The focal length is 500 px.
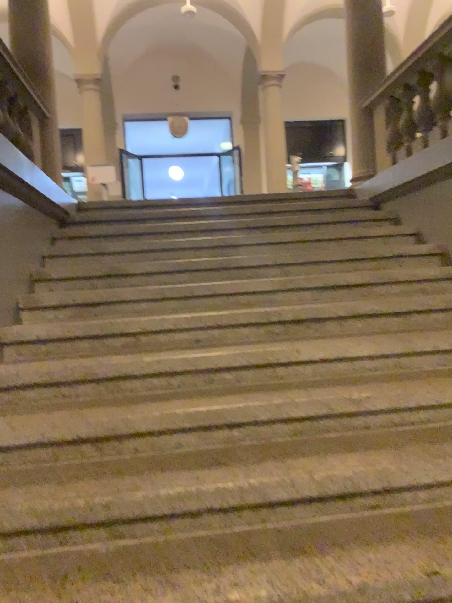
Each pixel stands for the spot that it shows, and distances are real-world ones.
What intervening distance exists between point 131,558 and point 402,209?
120 inches

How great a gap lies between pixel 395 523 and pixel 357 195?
10.4 feet

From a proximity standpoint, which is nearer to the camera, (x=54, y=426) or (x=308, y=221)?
(x=54, y=426)

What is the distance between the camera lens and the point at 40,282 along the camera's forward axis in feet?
9.64

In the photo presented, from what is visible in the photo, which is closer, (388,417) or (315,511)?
(315,511)

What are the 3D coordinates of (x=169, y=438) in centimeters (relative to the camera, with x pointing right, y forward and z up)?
(-20, 185, -53)

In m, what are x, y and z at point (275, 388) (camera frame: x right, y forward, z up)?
(0.21, 2.06, -0.39)

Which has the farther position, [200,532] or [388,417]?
[388,417]

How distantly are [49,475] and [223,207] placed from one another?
2909mm

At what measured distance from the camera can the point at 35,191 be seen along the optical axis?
3.01 m

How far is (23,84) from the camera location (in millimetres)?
3910

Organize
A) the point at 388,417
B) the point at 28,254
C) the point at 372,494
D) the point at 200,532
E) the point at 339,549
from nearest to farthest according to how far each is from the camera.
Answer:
1. the point at 339,549
2. the point at 200,532
3. the point at 372,494
4. the point at 388,417
5. the point at 28,254

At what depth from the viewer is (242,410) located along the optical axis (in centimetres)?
191

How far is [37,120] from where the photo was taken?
14.8 ft

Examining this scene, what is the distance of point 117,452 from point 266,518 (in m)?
0.57

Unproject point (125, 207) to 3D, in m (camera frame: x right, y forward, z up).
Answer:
(-0.87, 4.36, 0.76)

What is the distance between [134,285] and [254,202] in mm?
1706

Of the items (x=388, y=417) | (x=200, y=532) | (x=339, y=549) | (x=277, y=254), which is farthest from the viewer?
(x=277, y=254)

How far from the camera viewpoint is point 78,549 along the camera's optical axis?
145 centimetres

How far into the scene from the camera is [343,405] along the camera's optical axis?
77.6 inches

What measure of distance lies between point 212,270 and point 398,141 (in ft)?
7.58

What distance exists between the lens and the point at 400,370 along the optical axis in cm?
218

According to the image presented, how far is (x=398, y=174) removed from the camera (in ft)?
11.6
